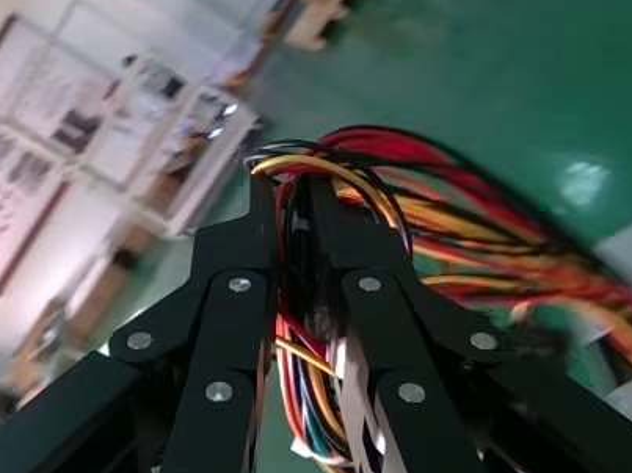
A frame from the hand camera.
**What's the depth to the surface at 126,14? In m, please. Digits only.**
6.966

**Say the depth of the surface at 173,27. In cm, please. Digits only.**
714.4

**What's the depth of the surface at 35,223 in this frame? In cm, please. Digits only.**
727.0

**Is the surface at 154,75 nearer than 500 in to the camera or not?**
yes

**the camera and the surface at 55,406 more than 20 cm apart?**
no

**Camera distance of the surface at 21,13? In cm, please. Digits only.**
664.3

